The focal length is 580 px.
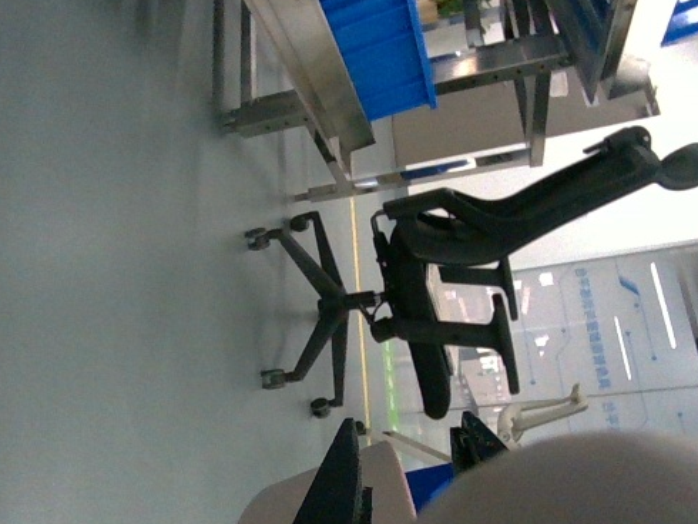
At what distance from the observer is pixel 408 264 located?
1.514 metres

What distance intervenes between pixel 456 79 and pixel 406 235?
15.95 inches

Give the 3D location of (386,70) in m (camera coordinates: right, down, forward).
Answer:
(0.075, -0.377, 1.160)

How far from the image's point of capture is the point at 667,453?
0.227 ft

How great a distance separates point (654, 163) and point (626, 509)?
151.1 centimetres

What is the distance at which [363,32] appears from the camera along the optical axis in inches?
41.62

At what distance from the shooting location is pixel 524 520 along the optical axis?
6.6cm

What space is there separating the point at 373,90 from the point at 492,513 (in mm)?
1213

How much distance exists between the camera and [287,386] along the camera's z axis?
166.2cm

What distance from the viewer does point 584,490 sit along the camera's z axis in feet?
0.222

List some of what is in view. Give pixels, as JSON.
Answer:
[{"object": "black office chair", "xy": [469, 278]}]

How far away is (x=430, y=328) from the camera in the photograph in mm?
1489

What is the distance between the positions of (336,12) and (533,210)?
0.752 m

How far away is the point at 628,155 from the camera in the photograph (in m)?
1.438

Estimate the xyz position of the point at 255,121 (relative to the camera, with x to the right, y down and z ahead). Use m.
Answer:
(-0.243, -0.366, 1.527)
